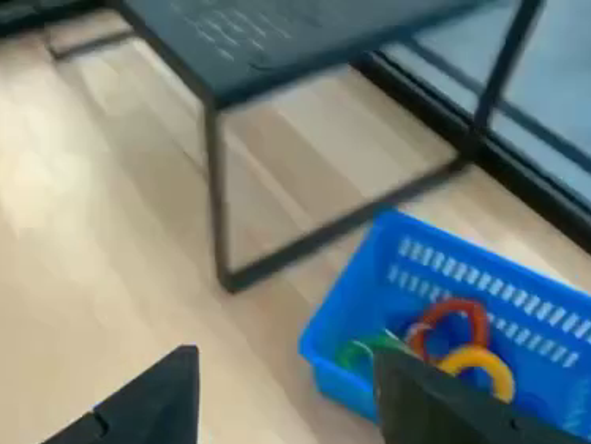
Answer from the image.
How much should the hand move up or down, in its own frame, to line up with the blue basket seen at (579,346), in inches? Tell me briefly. Shift 3 inches down.
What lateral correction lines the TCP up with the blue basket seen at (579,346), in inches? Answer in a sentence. Taken left-right from the claw, the blue basket seen at (579,346) is located 7 inches to the right.
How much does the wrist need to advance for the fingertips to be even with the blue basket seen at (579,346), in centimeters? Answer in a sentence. To be level with the blue basket seen at (579,346), the gripper must still advance 16 centimeters.
